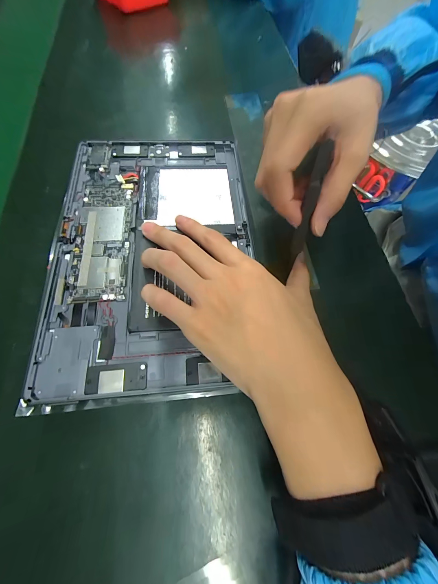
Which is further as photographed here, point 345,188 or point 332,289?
point 332,289

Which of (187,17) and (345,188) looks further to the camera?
(187,17)

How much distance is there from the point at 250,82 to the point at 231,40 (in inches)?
3.80

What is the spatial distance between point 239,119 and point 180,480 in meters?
0.398

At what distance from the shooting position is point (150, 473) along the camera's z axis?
163mm

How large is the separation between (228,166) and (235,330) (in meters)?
0.190

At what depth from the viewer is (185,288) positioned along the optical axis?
0.524ft

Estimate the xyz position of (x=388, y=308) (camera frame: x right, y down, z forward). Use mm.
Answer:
(192, 19, 266)

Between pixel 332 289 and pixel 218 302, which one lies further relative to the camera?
pixel 332 289

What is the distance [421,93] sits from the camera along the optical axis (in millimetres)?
237

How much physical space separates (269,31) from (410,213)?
1.809ft

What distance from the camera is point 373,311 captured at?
0.273 m

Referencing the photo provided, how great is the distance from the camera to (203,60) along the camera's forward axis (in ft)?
1.787

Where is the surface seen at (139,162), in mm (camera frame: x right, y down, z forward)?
(-84, -137, 249)

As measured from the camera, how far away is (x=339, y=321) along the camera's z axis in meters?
0.284

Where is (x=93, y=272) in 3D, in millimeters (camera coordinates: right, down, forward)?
(-102, -16, 193)

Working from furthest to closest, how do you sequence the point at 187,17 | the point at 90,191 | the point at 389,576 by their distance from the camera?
the point at 187,17
the point at 90,191
the point at 389,576

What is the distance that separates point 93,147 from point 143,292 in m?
0.197

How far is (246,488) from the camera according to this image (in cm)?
15.9

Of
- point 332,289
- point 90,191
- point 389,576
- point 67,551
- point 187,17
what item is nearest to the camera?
point 389,576

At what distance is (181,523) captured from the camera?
0.501ft

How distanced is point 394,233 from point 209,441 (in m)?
0.371

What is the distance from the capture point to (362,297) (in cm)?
28.2
